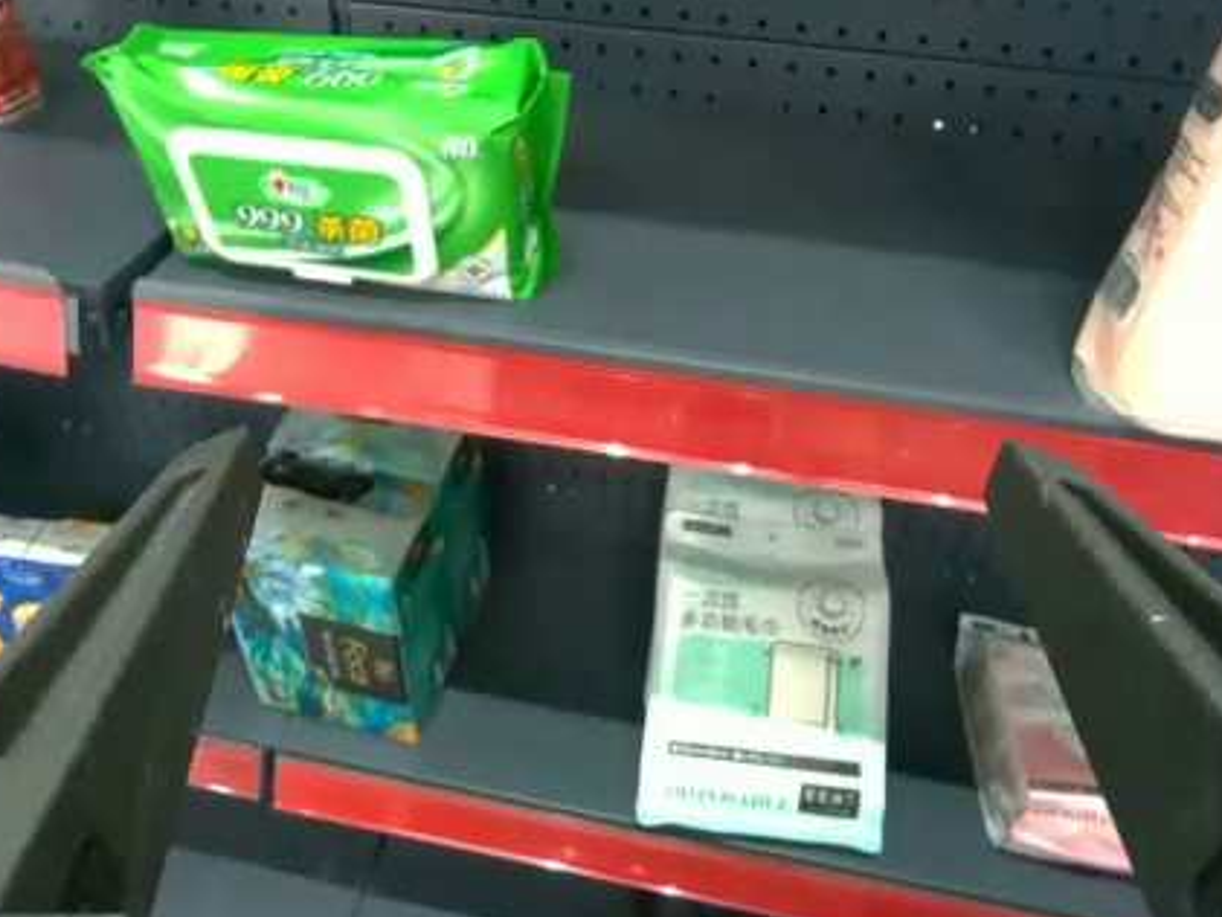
hey which is further back, the green packet or the grey shelf board at 15,204
Use a full sentence. Out of the green packet and the grey shelf board at 15,204, the one further from the camera is the grey shelf board.
How far off is the green packet at 349,158 from the grey shelf board at 15,204? A rough figure will do. Use a full sentence. The segment joining the grey shelf board at 15,204 and the green packet at 349,158 has a length of 21 cm.
What gripper opening do I need for the green packet? A rough figure will do. Use a full sentence. Side to side, the width of the green packet is about 10 cm.
The green packet length? A rough figure will do. Use a full sentence. The maximum extent of the green packet is roughly 17 cm.
